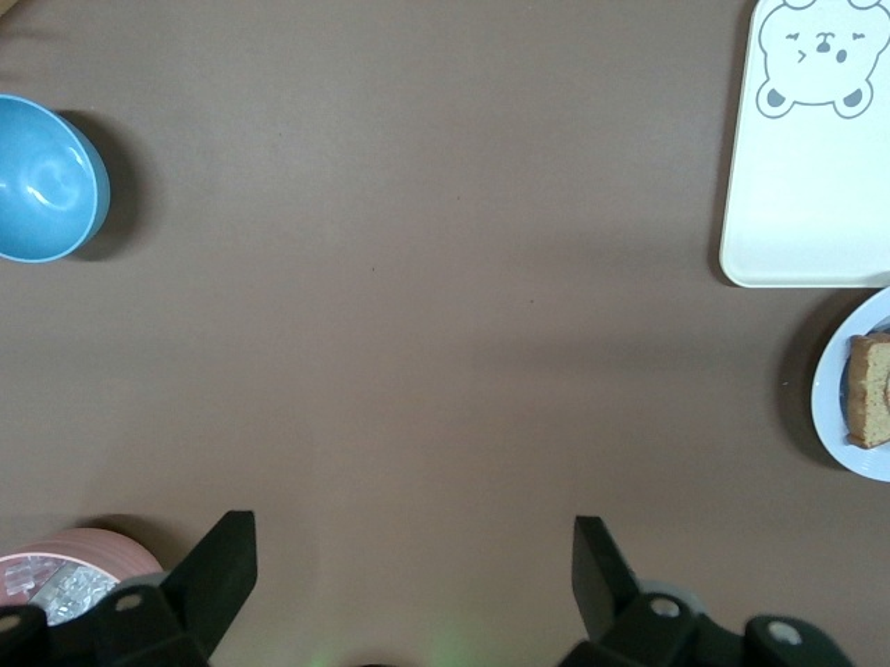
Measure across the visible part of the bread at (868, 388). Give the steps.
True size ≈ 11.2 cm
Edge pixels: (868, 335), (868, 448)
Size in pixels = 448 − 335 = 113 px
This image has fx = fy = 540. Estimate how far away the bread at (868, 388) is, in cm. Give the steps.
Depth = focal length × true size / size in pixels = 540 × 11.2 / 113 = 53.5 cm
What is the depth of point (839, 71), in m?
0.47
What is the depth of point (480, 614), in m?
0.62
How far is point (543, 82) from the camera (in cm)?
47.5
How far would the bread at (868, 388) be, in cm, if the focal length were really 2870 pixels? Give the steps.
Depth = focal length × true size / size in pixels = 2870 × 11.2 / 113 = 284.5 cm
